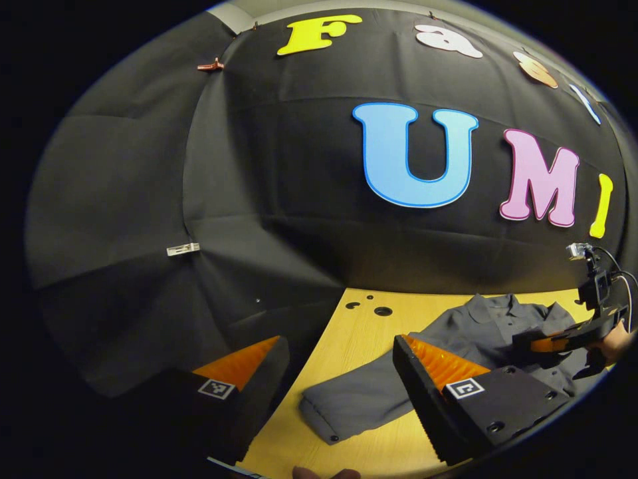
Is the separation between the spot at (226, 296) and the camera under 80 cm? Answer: yes
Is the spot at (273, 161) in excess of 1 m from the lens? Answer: no
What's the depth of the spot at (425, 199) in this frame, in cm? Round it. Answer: 47 cm
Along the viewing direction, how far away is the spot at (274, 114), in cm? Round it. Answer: 47 cm
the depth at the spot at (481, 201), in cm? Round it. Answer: 43 cm
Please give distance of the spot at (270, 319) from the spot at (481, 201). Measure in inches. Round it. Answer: 29 in
